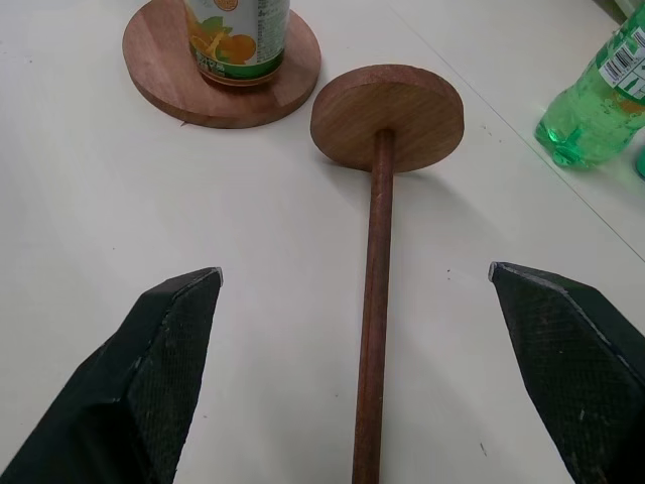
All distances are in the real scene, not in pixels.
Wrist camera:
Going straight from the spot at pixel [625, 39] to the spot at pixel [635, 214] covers 134mm.
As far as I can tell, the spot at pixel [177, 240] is 223mm from the camera.
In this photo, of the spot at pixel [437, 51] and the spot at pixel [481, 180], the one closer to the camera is the spot at pixel [481, 180].
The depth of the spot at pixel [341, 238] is 240mm.
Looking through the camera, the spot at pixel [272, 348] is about 201mm away.
